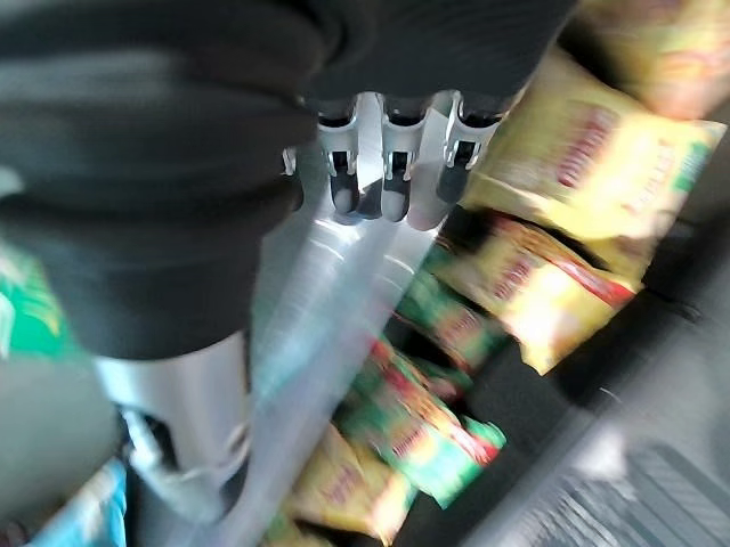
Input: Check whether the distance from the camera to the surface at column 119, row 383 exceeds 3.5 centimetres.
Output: yes
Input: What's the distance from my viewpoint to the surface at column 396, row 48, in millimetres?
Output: ~64 millimetres
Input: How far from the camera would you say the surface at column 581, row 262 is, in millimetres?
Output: ~434 millimetres
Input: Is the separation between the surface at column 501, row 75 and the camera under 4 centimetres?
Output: no
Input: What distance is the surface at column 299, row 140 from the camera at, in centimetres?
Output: ~6.3 centimetres
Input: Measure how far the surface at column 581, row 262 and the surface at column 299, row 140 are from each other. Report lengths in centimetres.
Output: ~47.1 centimetres
